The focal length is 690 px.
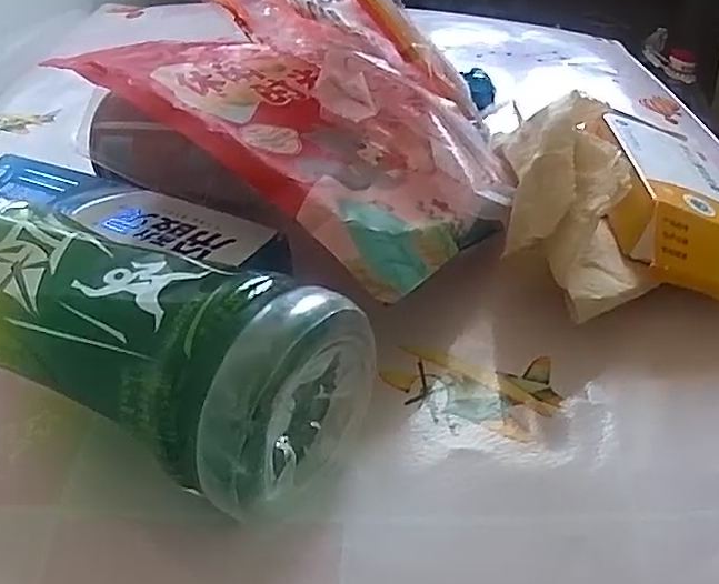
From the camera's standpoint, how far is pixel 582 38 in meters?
0.620

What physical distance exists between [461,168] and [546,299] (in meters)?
0.068

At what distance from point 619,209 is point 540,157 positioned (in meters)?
0.055

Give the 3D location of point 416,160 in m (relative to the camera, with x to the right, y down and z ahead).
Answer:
(0.024, -0.055, 0.282)

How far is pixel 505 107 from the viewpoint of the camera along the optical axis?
1.522 feet

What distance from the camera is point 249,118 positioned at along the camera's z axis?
0.282m

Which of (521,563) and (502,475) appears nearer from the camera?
(521,563)

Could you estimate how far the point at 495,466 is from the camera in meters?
0.224

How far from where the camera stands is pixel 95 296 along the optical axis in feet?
0.638

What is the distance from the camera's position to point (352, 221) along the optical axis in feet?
0.818

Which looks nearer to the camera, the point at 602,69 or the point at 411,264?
the point at 411,264

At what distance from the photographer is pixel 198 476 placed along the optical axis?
0.563ft

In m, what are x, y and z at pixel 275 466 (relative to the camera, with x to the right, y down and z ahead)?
(-0.024, 0.049, 0.188)

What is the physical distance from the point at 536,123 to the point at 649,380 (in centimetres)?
11.6

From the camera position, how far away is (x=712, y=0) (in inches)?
47.18

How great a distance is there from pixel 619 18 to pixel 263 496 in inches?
62.97

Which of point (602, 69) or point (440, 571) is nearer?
point (440, 571)

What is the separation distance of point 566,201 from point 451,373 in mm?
79

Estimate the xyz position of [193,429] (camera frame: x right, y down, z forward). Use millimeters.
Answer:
(-42, 34, 168)

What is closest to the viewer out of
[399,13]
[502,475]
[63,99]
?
[502,475]

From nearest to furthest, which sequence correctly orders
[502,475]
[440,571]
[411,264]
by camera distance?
[440,571] < [502,475] < [411,264]

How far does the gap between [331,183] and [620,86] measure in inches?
14.38

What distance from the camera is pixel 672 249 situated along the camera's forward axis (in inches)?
10.76
